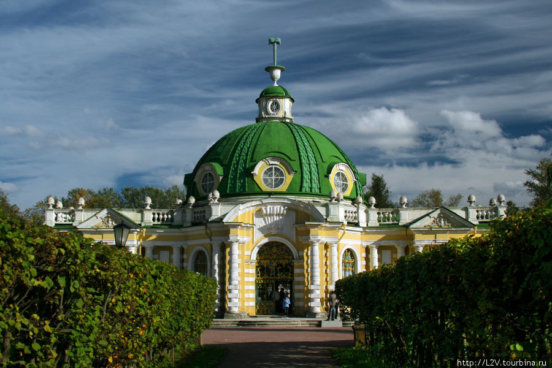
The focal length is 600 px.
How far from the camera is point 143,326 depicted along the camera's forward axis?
11.1 metres

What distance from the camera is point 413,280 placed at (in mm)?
11633

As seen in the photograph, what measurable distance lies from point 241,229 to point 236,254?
1.36 metres

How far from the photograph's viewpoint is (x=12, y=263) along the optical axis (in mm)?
6781

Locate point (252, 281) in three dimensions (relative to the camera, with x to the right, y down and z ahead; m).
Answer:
(-1.28, 5.28, 32.44)

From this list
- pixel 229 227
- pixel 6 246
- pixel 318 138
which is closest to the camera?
pixel 6 246

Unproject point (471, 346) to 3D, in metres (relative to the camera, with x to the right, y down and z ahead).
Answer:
(2.83, 2.35, 8.62)

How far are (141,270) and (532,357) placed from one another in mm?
6947

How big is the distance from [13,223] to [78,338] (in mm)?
1840

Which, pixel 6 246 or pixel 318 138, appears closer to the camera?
pixel 6 246

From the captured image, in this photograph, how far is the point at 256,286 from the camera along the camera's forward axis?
32969mm

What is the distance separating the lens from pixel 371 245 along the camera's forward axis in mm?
35281

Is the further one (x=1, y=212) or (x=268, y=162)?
(x=268, y=162)

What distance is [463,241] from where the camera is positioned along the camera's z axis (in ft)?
31.7

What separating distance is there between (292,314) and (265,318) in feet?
7.25

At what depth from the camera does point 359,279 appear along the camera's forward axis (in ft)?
61.8

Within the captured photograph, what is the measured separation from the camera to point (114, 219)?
113 feet

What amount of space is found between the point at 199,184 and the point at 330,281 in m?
10.6

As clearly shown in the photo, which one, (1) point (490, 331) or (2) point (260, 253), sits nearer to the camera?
(1) point (490, 331)

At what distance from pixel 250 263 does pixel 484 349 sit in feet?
80.5

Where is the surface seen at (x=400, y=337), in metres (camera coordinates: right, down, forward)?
(2.84, 3.50, 13.66)

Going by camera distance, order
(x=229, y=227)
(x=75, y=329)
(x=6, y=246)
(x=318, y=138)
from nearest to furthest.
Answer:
(x=6, y=246), (x=75, y=329), (x=229, y=227), (x=318, y=138)

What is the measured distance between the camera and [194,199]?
116ft
